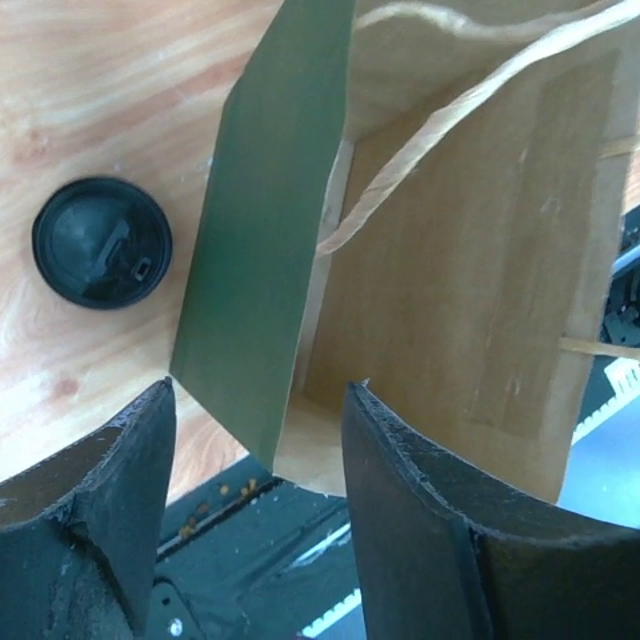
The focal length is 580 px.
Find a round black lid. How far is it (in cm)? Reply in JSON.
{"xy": [102, 230], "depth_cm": 40.0}
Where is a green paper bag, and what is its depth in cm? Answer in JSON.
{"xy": [431, 312], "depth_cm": 30.1}
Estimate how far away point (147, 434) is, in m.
0.106
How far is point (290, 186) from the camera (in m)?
0.218
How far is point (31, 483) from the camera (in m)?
0.082
